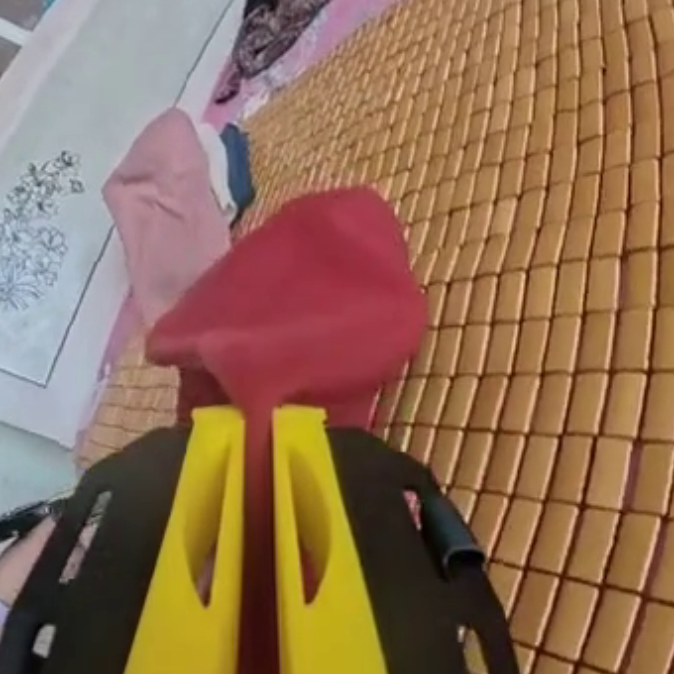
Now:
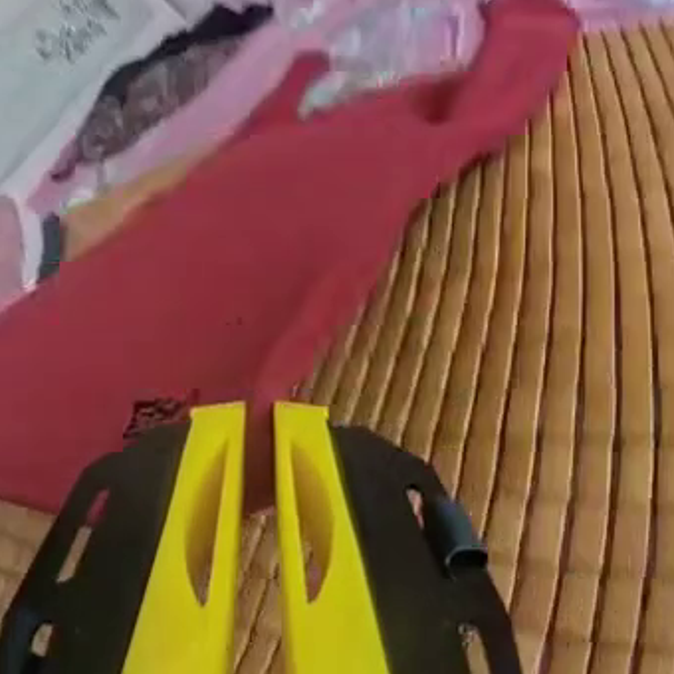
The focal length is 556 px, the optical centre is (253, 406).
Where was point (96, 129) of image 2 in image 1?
[252, 41]
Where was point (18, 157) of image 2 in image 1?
[177, 83]
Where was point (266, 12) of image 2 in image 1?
out of view
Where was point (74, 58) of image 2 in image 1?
out of view
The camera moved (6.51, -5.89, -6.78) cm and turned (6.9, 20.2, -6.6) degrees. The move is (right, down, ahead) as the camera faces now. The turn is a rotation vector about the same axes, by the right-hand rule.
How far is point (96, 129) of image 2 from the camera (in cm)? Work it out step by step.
Same point in image 1: (252, 41)
Lens distortion: too large to triangulate
Depth by eye ≈ 131.5 cm
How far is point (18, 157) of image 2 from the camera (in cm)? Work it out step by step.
Same point in image 1: (177, 83)
Lens distortion: too large to triangulate
Depth by eye ≈ 137.7 cm
